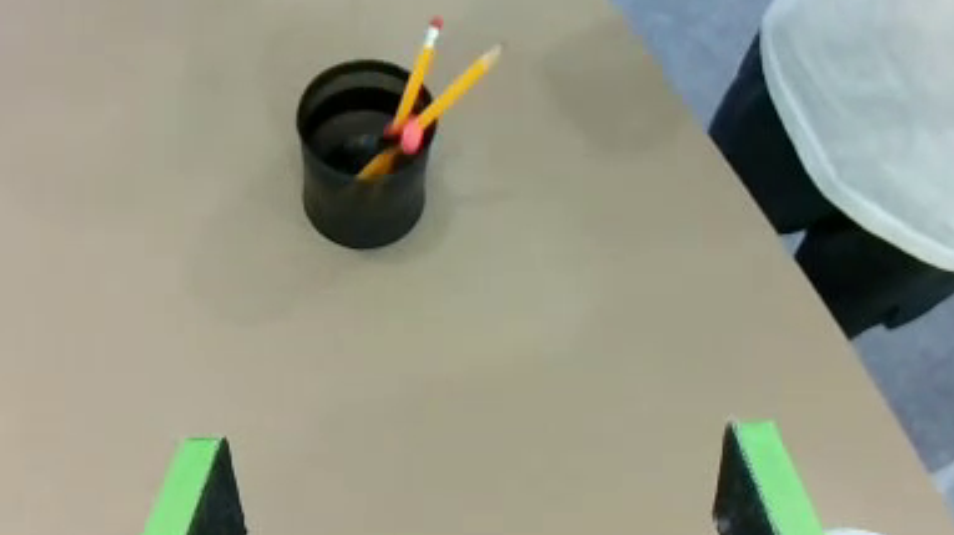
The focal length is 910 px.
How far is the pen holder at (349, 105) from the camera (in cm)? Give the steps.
Physical span ≈ 12.0 cm
Edge pixels: (366, 60), (366, 247)
Span in the image = 247 - 60 = 187 px
Depth = focal length × physical span / span in the image = 910 × 12.0 / 187 = 58.4 cm
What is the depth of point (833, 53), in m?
0.716
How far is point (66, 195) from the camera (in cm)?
58.6
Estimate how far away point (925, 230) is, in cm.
73.1
